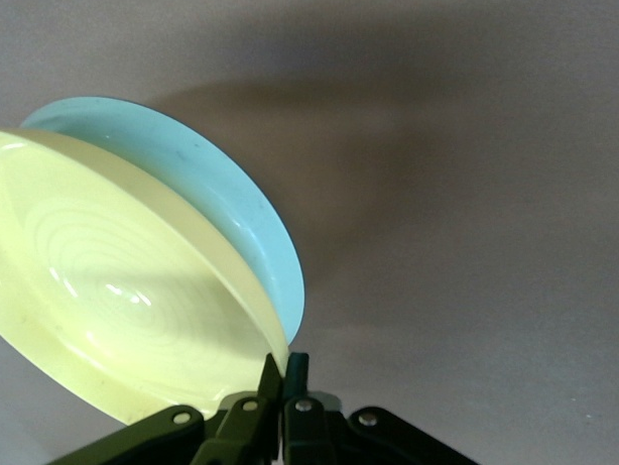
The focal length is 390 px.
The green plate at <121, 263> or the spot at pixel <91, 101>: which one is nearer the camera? the spot at pixel <91, 101>
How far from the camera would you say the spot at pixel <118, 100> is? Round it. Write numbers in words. fifteen centimetres
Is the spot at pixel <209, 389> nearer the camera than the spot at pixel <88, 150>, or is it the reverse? the spot at pixel <88, 150>
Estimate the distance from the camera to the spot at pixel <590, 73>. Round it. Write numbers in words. twelve centimetres
